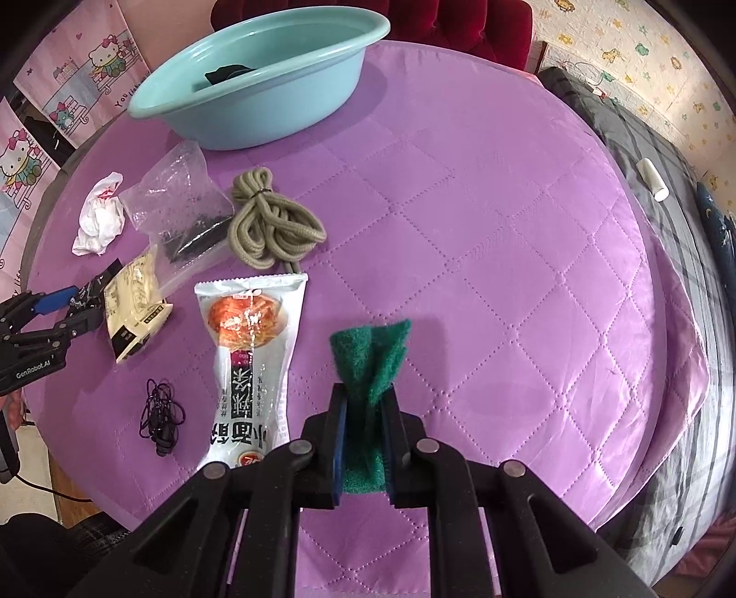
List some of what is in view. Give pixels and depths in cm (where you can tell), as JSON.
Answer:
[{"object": "olive cord", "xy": [271, 221]}, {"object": "noodle packet", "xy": [253, 349], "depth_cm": 15.0}, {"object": "teal basin", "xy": [257, 83]}]

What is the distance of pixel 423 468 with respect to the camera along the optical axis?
7.2 centimetres

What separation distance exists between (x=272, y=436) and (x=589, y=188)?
1.092 ft

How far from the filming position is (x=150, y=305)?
0.544ft

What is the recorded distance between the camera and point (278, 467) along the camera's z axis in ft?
0.221

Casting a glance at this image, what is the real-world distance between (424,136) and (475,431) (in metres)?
0.240

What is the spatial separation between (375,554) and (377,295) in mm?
169

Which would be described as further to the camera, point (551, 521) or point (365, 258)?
point (365, 258)

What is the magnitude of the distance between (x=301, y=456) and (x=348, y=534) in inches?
4.51

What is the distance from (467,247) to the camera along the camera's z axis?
0.179m

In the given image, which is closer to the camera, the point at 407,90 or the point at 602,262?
the point at 602,262

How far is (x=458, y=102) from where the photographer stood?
8.97 inches

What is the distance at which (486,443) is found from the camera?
146 millimetres

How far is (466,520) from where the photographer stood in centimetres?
4.8

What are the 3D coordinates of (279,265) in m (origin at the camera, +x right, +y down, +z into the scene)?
(-0.057, -0.037, 0.185)

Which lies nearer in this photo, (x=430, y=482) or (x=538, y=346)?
(x=430, y=482)

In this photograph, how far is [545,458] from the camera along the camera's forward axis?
13.9cm

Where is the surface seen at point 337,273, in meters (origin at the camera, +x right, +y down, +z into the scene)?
(-0.016, -0.030, 0.181)
